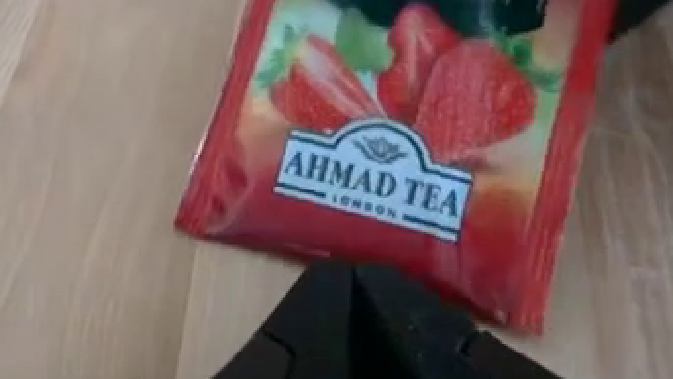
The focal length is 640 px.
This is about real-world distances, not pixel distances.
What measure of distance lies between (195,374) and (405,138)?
2.14 inches

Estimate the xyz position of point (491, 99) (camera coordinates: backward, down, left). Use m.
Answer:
(-0.115, -0.016, -0.027)

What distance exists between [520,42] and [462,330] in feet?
0.189

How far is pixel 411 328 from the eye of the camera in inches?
3.14

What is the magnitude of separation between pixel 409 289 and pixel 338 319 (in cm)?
1.5

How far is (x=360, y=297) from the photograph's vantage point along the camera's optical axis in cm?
9.2

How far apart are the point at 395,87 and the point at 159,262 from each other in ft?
0.176

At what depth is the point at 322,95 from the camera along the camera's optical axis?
0.118 meters

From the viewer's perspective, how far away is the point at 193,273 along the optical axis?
11.7 centimetres

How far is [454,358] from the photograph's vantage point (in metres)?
0.072

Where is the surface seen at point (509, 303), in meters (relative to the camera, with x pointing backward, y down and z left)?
(-0.107, 0.018, -0.028)

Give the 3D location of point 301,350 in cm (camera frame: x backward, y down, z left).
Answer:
(-7.2, 1.8, 0.4)

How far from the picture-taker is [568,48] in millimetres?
113

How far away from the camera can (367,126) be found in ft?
0.383

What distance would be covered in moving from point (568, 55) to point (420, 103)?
1.03 inches

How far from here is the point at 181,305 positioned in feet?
0.374

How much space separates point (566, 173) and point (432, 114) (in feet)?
0.080

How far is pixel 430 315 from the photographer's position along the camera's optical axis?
0.084 meters
